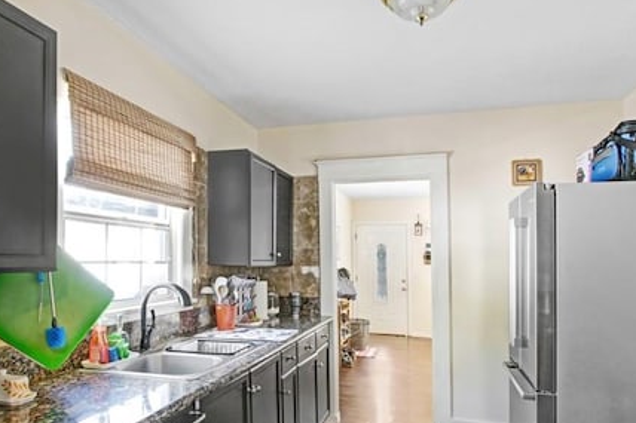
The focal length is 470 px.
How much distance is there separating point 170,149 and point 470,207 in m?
2.32

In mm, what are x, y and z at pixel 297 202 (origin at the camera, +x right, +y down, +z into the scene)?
(-183, -69, 4105)

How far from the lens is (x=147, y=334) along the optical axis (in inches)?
92.0

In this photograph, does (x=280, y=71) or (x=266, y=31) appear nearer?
(x=266, y=31)

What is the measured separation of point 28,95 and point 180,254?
172cm

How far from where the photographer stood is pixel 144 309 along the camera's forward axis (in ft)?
7.54

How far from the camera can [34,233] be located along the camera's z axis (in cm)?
135

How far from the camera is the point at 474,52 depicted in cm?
274

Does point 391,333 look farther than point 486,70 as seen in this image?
Yes

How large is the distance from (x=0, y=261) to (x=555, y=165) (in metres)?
3.59

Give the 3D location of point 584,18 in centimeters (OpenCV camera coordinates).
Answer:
(126, -90, 239)

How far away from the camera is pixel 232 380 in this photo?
192cm

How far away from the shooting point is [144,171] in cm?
246

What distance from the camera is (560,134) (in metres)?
3.65

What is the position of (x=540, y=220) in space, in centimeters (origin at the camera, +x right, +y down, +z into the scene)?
(117, 6, 256)

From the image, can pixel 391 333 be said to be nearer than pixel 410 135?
No

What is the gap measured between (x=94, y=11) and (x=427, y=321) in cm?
711

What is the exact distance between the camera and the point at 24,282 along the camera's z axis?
1612 mm

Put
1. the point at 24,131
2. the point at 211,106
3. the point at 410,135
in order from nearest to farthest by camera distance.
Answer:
the point at 24,131, the point at 211,106, the point at 410,135

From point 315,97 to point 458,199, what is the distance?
1388 mm

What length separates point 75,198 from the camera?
83.4 inches

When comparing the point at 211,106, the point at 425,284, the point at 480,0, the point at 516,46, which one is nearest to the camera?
the point at 480,0

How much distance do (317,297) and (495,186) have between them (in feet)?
5.47
